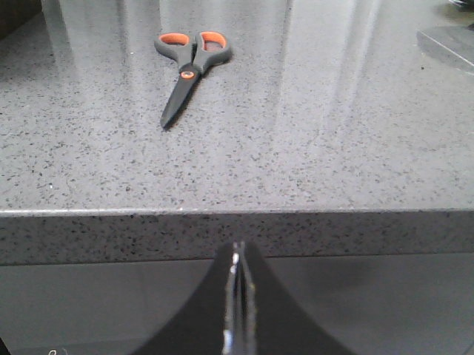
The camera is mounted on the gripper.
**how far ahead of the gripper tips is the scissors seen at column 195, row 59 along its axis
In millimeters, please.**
About 255 mm

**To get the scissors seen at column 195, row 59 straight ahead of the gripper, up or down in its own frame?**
Up

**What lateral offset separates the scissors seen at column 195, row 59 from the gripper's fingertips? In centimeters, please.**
Left 3.9 cm

